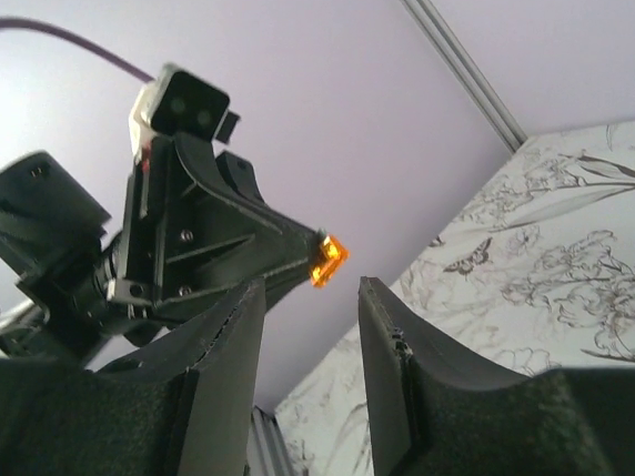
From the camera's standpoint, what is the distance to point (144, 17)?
0.667m

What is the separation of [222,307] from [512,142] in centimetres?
88.0

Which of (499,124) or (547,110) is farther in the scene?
(499,124)

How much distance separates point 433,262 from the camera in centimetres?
75.5

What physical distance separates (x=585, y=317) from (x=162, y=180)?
1.432 ft

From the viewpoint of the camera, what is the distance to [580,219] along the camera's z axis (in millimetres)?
566

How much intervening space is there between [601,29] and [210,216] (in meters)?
0.638

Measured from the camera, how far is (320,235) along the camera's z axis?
174mm

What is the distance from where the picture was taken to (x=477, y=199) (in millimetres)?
813

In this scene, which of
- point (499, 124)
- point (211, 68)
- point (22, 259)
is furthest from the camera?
point (499, 124)

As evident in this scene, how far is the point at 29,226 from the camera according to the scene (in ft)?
0.833

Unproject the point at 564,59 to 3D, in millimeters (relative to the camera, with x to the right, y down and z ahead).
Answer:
(382, -277, 667)

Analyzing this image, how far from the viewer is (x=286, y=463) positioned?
634 millimetres

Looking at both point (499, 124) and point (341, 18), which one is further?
point (499, 124)

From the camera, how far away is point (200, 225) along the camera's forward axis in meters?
0.225

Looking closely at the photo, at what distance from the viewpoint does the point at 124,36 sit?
66.3 cm

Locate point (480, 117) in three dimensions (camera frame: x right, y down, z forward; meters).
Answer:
(0.317, -0.236, 0.846)

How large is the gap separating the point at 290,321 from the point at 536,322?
0.423 metres

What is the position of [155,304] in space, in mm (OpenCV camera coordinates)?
(-76, 31, 206)

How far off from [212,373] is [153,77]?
70.6 cm

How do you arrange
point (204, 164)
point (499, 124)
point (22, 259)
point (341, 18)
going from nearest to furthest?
point (204, 164), point (22, 259), point (341, 18), point (499, 124)

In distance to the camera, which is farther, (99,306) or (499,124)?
(499,124)

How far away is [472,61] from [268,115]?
0.404m
